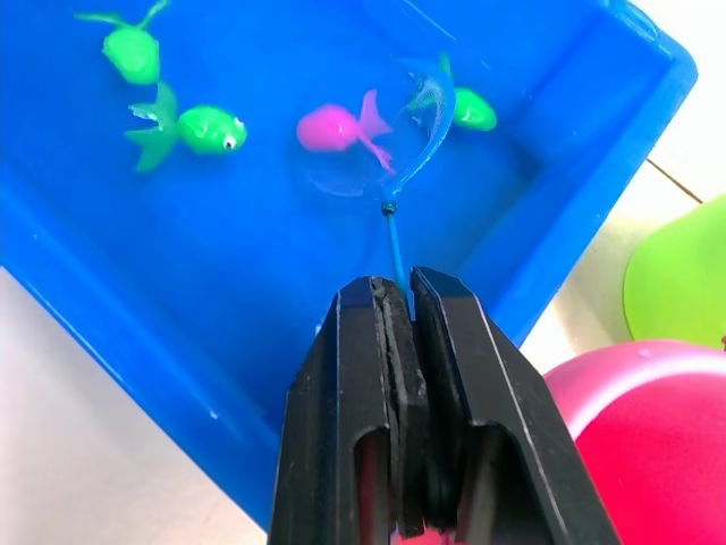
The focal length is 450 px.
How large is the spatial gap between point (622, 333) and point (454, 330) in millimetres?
190

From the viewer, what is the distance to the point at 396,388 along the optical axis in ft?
0.20

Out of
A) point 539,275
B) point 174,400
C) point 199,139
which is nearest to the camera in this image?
point 174,400

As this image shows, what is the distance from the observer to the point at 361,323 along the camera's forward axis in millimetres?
70

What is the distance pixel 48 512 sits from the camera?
135 mm

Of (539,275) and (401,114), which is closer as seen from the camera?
(539,275)

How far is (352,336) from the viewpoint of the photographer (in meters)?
0.07

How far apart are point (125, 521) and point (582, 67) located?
0.787ft

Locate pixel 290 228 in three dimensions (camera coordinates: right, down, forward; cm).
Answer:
(-2.8, -1.6, 17.4)

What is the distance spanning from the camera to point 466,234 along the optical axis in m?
0.19

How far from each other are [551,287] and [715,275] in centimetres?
11.2

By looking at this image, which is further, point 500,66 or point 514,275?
point 500,66

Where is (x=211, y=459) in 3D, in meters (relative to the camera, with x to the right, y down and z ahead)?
(-0.028, 0.035, 0.081)

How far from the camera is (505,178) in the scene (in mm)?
210

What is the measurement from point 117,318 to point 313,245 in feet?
0.30

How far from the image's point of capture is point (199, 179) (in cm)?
16.9

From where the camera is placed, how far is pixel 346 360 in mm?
63
